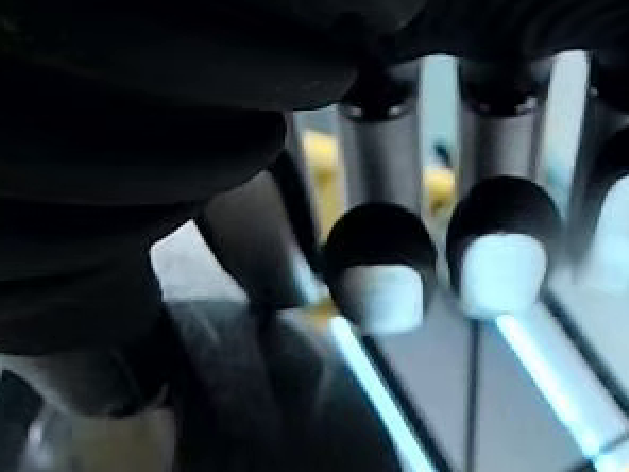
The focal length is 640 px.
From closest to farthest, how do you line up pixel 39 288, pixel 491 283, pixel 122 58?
pixel 122 58, pixel 39 288, pixel 491 283

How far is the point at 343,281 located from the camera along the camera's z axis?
122 mm

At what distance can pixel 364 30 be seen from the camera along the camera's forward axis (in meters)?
0.067

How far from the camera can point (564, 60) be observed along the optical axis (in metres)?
0.110

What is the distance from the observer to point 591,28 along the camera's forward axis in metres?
0.087

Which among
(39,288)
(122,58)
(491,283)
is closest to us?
(122,58)

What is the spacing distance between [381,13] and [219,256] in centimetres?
6.6

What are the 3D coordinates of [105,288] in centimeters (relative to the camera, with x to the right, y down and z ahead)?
(-2.8, 0.7, 9.1)

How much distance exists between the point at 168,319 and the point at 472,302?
0.192 ft

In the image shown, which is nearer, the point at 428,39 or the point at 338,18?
the point at 338,18

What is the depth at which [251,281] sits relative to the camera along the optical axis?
0.424ft

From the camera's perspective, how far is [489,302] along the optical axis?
12.6 centimetres

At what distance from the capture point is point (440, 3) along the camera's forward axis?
83 millimetres

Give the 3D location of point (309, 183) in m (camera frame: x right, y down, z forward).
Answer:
(-0.001, -0.009, 0.123)

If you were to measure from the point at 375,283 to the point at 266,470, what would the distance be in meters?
0.039

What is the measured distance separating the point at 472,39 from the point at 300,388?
0.234 feet

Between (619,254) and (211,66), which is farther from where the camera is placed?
(619,254)

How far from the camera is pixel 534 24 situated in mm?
85

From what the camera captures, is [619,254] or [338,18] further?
[619,254]

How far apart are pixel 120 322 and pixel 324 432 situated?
0.147 ft

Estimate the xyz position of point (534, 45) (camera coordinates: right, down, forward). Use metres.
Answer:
(0.031, -0.027, 0.091)

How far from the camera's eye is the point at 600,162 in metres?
0.106

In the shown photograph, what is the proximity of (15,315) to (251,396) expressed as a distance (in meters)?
0.044
